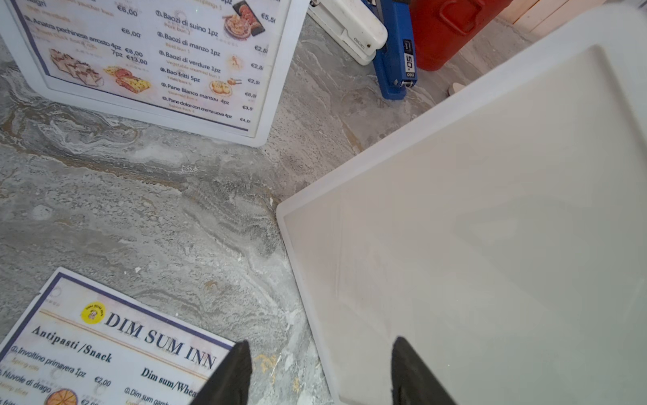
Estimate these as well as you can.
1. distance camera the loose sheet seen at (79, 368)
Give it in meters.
0.171 m or so.
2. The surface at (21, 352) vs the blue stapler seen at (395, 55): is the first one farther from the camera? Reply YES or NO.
NO.
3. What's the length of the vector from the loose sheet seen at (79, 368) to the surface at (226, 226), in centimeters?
Close to 12.1 cm.
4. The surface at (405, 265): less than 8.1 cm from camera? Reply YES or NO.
NO.
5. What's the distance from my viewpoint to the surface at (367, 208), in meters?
0.164 m.
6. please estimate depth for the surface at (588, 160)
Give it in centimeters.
The surface at (588, 160) sits about 9.3 cm away.
